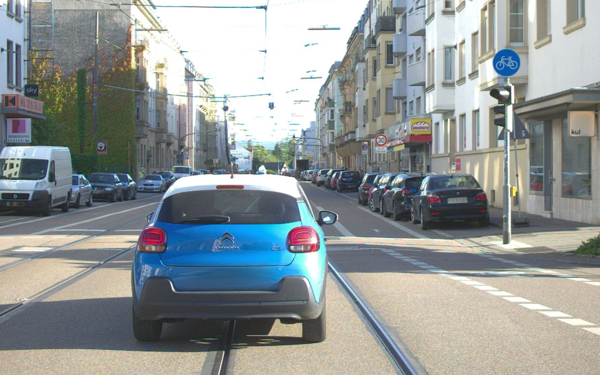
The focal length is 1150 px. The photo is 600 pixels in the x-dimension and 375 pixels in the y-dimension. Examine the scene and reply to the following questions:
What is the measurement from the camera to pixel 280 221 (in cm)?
949

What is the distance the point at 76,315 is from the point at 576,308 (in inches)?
223

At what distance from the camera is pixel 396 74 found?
78107mm

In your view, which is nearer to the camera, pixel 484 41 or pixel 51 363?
pixel 51 363

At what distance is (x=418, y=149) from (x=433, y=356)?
60.7 metres

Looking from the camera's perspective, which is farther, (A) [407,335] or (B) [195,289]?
(A) [407,335]

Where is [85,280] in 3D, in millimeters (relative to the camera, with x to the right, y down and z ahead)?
(-3085, 1327, 16521)

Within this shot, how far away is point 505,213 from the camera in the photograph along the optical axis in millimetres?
37350

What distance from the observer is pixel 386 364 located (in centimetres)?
926

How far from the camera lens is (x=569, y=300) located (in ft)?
46.2

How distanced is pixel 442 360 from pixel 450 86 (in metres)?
42.7

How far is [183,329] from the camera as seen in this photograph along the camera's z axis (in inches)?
366

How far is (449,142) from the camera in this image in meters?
58.4

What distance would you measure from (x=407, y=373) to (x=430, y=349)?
1062 mm

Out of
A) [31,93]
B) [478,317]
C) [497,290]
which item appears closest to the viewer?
[478,317]

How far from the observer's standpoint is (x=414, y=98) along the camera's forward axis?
72693mm

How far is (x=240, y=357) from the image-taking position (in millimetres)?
9668

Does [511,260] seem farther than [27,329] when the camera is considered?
Yes

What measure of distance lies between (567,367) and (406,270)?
895cm

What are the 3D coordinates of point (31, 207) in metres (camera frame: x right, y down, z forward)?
(-9.19, 0.69, 39.45)

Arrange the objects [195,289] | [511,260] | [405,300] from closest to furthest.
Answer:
[195,289] → [405,300] → [511,260]

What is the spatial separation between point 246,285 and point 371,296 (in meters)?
5.31

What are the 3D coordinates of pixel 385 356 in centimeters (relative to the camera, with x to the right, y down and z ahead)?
(72, 142, 974)
